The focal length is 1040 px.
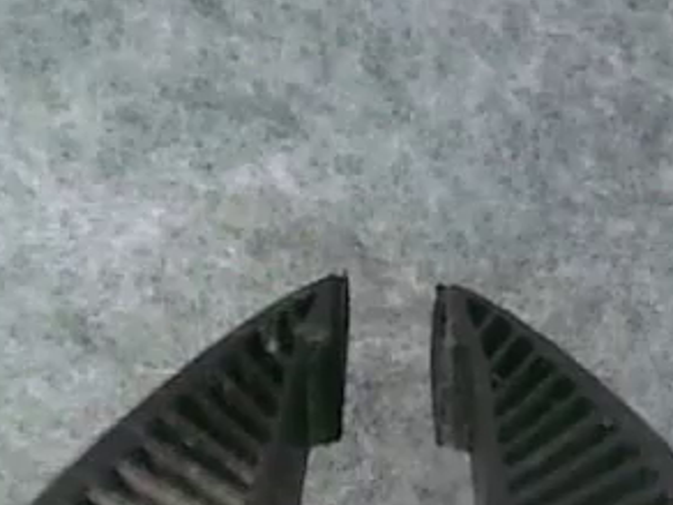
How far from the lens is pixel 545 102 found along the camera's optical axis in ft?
0.463

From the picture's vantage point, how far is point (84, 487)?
0.312 ft

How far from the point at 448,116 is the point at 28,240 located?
57mm

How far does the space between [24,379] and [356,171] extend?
0.162 ft

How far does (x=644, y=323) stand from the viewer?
0.143 meters

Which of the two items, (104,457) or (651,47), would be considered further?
(651,47)

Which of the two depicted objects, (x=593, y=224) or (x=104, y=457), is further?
(x=593, y=224)

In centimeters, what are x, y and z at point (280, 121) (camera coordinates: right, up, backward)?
(-0.8, 1.8, -14.0)

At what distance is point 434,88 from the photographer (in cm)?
14.1

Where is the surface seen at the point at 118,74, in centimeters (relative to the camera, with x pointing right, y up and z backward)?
(-2.8, 2.3, -13.9)

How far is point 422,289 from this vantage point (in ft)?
0.464

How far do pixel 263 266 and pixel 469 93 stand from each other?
3.6 centimetres

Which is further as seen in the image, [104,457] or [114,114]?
[114,114]

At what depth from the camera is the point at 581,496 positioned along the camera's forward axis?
0.306 ft

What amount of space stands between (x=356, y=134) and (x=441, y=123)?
0.012 meters

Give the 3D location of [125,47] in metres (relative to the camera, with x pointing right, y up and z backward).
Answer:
(-0.028, 0.027, -0.139)

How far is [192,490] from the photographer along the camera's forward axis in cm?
9.7

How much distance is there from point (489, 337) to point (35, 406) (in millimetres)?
60

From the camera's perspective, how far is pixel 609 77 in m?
0.141

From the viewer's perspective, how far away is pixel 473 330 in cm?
11.8

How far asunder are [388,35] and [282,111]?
0.058ft
